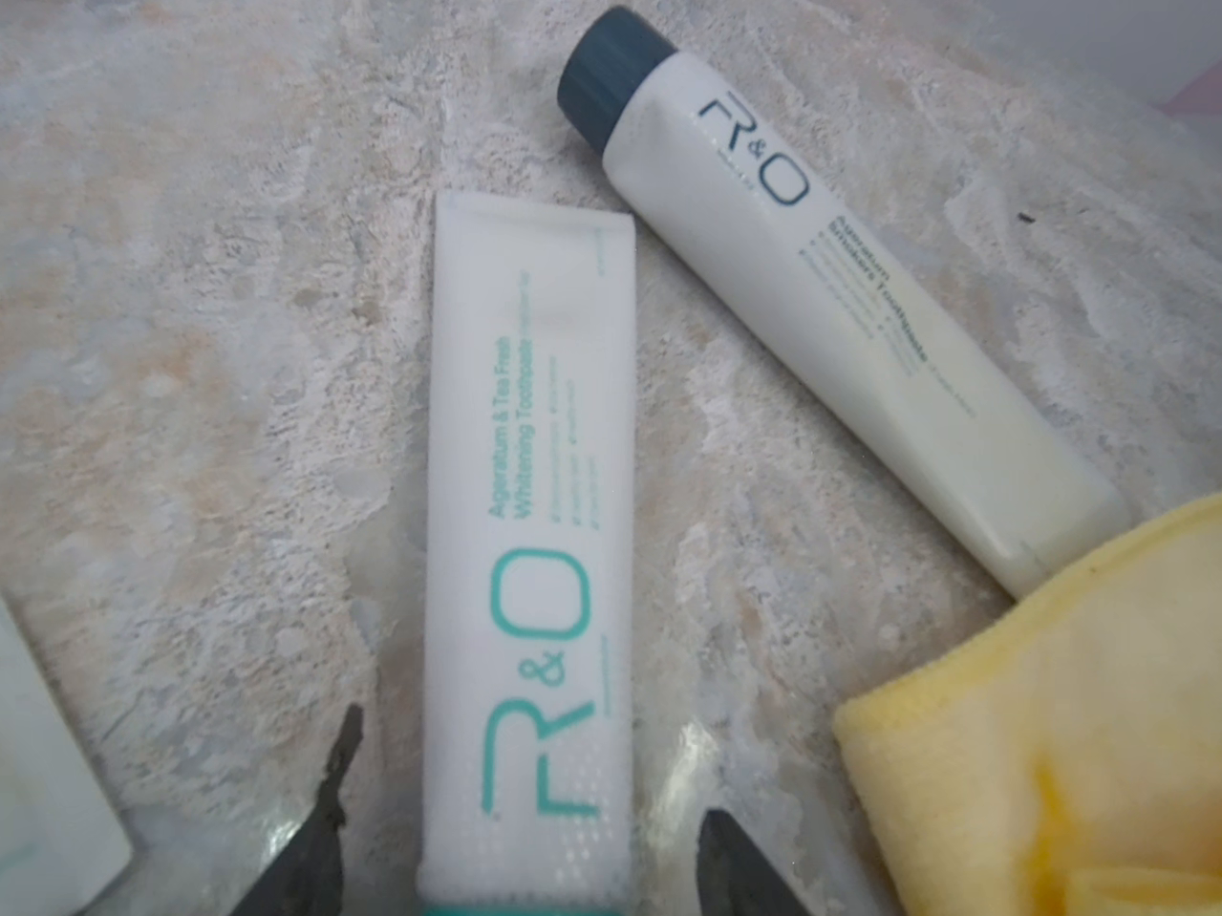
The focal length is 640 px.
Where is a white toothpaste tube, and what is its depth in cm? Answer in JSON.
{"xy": [527, 536], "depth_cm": 10.4}
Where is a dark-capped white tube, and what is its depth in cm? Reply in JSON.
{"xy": [847, 287], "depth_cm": 14.4}
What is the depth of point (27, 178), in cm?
13.9
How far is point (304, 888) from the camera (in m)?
0.08
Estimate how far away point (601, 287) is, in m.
0.13
